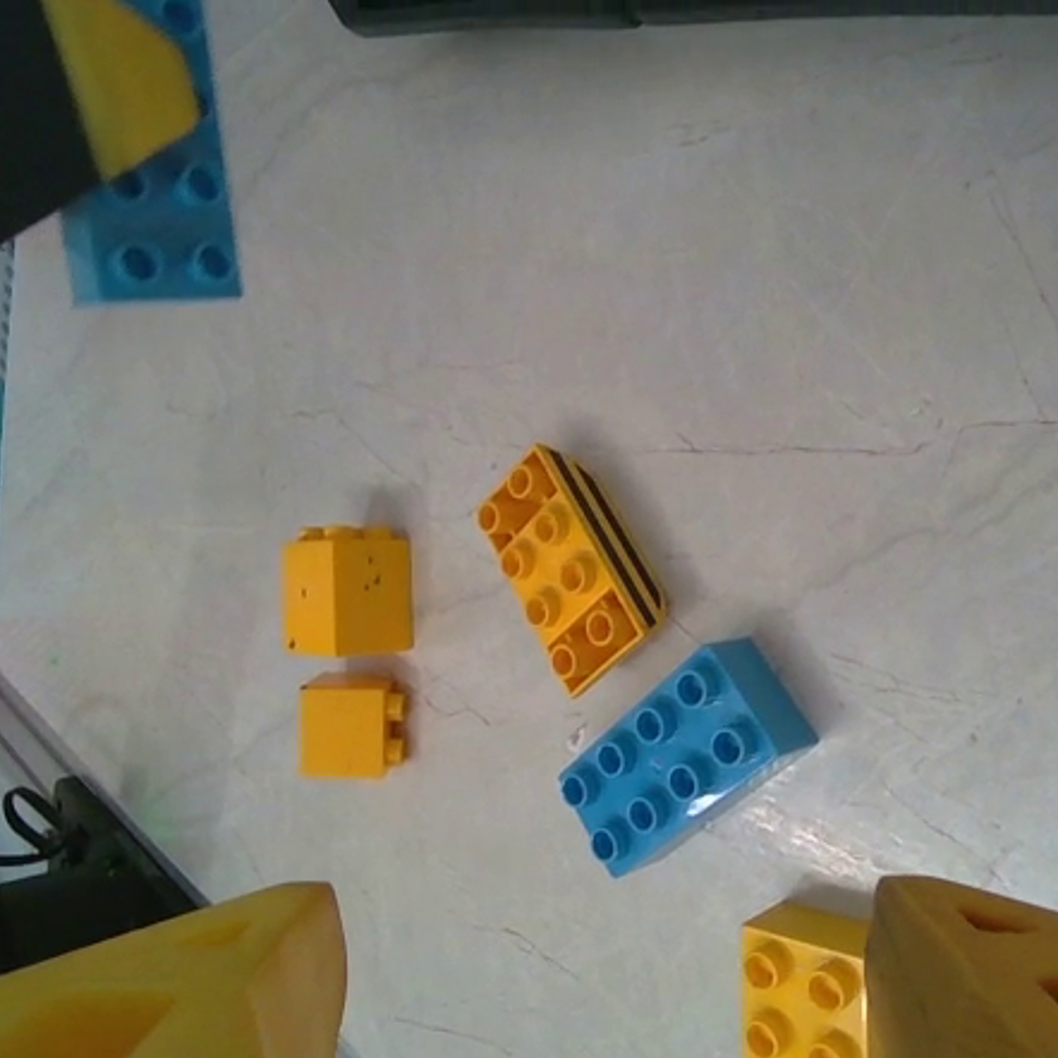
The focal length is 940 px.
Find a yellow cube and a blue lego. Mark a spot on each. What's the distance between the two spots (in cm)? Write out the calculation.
Yellow cube: pixel (345, 573), depth ≈ 30.5 cm
Blue lego: pixel (707, 736), depth ≈ 22.4 cm
Gap across the image ≈ 11.4 cm
Depth gap = 30.5 - 22.4 = 8.1 cm
Total distance = √(gap across the image² + depth gap²) = √(11.4² + 8.1²) = 14.0 cm
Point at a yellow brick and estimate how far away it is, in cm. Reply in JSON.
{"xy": [803, 956], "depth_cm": 20.9}
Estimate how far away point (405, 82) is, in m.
0.321
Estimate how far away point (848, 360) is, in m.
0.217
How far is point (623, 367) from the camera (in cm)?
26.2
